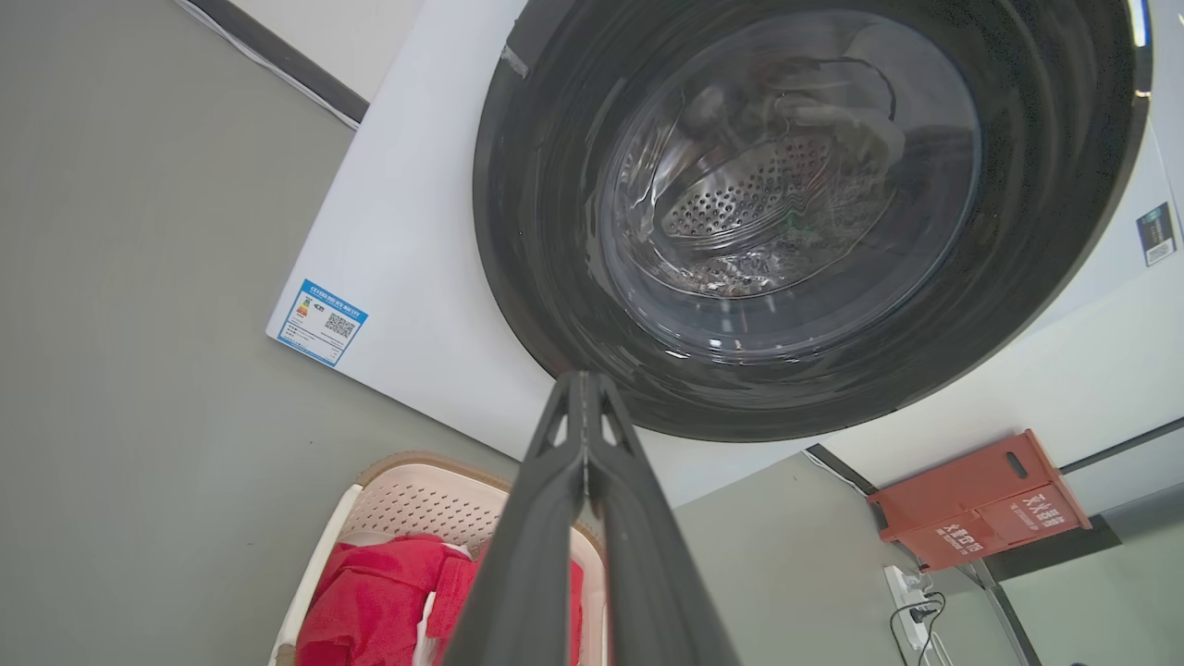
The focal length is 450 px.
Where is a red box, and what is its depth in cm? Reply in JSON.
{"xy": [988, 502], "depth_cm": 113.4}
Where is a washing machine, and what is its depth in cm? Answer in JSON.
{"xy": [816, 192], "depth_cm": 39.2}
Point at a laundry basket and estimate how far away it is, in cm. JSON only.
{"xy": [417, 496], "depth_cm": 43.8}
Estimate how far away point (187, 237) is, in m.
0.518
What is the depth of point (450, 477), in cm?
42.8
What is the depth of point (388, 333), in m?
0.477
